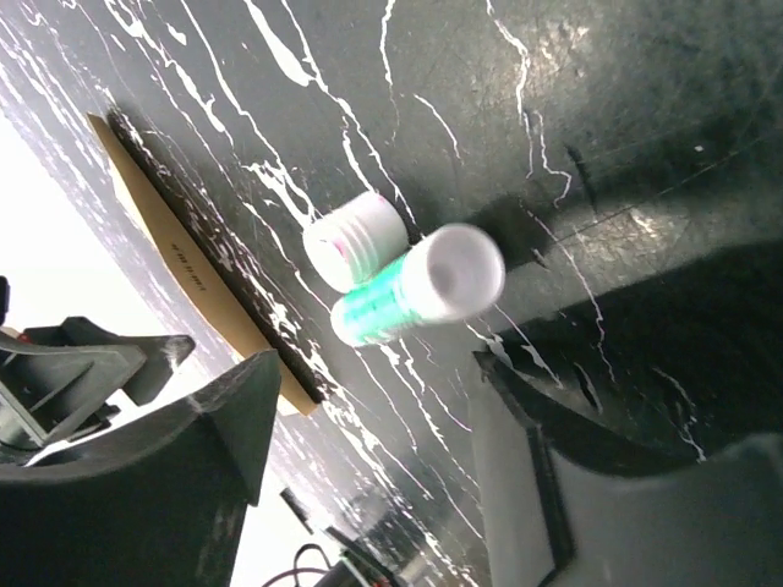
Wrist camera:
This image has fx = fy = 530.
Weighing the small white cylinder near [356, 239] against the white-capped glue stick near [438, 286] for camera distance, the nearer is the white-capped glue stick.
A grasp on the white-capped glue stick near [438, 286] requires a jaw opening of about 1.7 centimetres.
